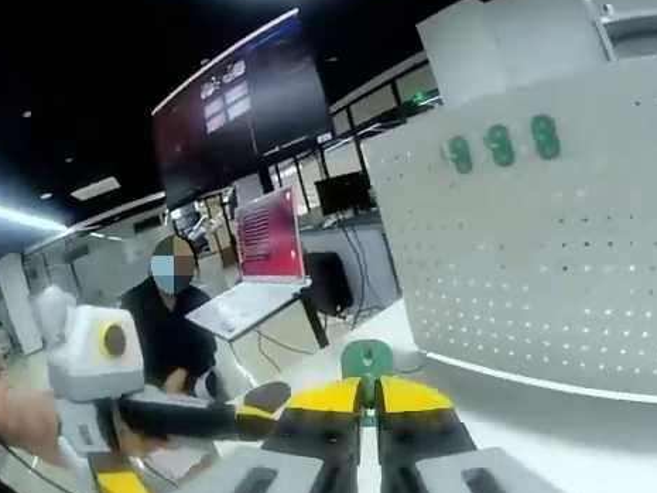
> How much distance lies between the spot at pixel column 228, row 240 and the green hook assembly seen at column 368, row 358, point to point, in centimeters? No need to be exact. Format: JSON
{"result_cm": 463}
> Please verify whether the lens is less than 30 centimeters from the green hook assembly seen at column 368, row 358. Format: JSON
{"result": true}
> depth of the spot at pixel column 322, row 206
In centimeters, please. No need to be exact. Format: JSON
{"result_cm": 303}
